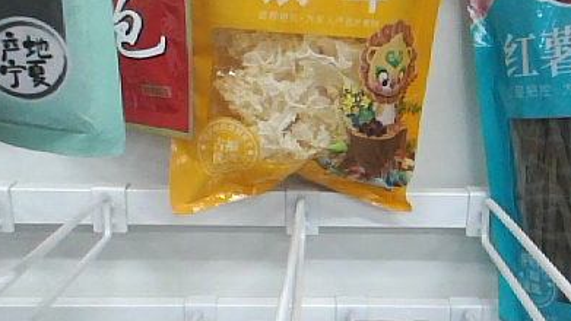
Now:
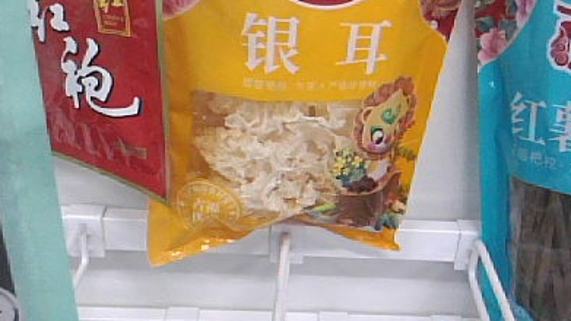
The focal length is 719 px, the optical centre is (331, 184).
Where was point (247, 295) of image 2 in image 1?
[264, 283]
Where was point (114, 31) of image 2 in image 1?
out of view
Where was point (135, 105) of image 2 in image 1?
[161, 44]
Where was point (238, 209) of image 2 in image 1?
[256, 147]
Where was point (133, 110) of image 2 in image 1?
[160, 49]
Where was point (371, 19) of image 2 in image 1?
out of view
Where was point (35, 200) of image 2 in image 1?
out of view
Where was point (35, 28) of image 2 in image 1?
out of view
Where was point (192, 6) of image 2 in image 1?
out of view
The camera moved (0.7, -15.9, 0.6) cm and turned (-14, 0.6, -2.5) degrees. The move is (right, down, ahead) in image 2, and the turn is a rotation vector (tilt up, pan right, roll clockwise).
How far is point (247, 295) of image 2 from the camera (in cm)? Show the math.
Same point in image 1: (264, 283)
Lens distortion: small
Corrected for the turn = (264, 283) rotated by (14, -0.6, 2.5) degrees = (256, 103)
Parallax in y = 103 - 295 = -192 px
Pixels from centre = 103 - 184 = -81 px
Depth = (focal length * move down - pixels from centre * move ahead) / parallax = (719 * (-15.9) - (-81) * 0.6) / (-192) = (-11432.1 - (-48.6)) / (-192) = -11383.5 / (-192) = 59.3 cm
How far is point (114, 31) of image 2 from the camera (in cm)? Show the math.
Same point in image 1: out of view, so can't triangulate
Depth ~ 40.3 cm
